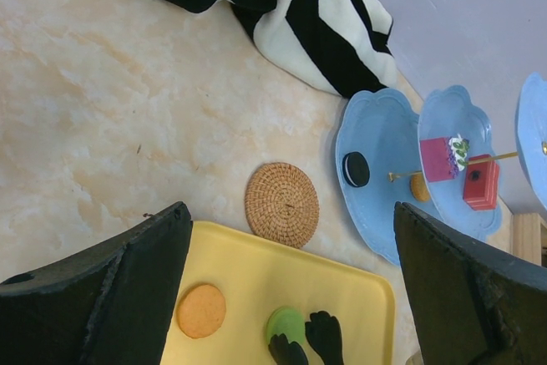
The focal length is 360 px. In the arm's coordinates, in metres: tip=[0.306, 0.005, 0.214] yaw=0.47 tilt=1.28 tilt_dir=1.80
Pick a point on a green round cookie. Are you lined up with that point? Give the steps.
Green round cookie: pixel (286, 322)
Spot straight below the gripper: (142, 247)
Offset right in the image ≈ 0.147 m
Offset up in the image ≈ -0.064 m
Image right, in the arm's axes = (cos(yaw), sin(yaw)) = (cos(0.47), sin(0.47)) = (0.892, 0.453)
Image up, in the arm's axes = (-sin(yaw), cos(yaw)) = (-0.453, 0.892)
Move = offset right × image right + offset up × image up = 0.147 × (0.892, 0.453) + (-0.064) × (-0.453, 0.892) = (0.160, 0.010) m
Target = tip + move = (0.306, 0.005) + (0.160, 0.010) = (0.466, 0.015) m
Distance to move = √(0.160² + 0.010²) = 0.160 m
Lined up (within 0.02 m)? 0.160 ≥ 0.02, so no
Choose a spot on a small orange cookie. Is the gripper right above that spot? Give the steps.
Small orange cookie: pixel (203, 304)
Spot straight below the gripper: (142, 247)
Offset right in the image ≈ 0.052 m
Offset up in the image ≈ -0.045 m
Image right, in the arm's axes = (cos(yaw), sin(yaw)) = (cos(0.47), sin(0.47)) = (0.892, 0.453)
Image up, in the arm's axes = (-sin(yaw), cos(yaw)) = (-0.453, 0.892)
Move = offset right × image right + offset up × image up = 0.052 × (0.892, 0.453) + (-0.045) × (-0.453, 0.892) = (0.067, -0.017) m
Target = tip + move = (0.306, 0.005) + (0.067, -0.017) = (0.373, -0.012) m
Distance to move = √(0.067² + (-0.017)²) = 0.069 m
Lined up (within 0.02 m)? 0.069 ≥ 0.02, so no
